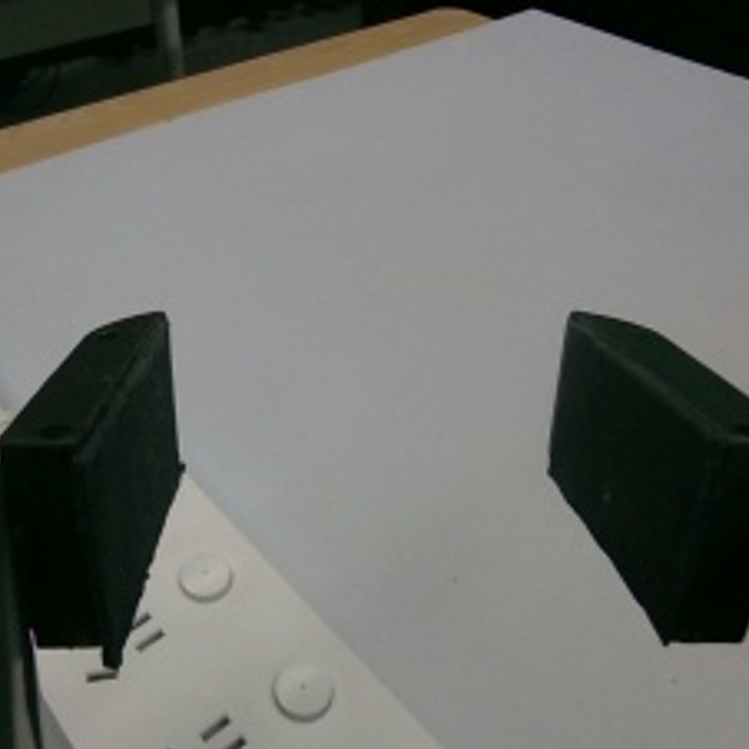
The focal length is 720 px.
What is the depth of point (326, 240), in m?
0.39
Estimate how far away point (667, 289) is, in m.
0.36
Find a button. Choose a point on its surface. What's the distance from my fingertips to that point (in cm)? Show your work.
Where the fingertips would meet: at (382, 410), depth: about 11.2 cm
Button: at (306, 687), depth: about 17.8 cm
Ahead = object depth - fingertip depth = 17.8 - 11.2 = 6.6 cm
Right of the fingertips: about -1.3 cm
Down from the fingertips: about 7.0 cm
Total distance = sqrt(ahead^2 + right^2 + down^2) = sqrt(6.6^2 + (-1.3)^2 + 7.0^2) = 9.7 cm
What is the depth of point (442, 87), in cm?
54.6
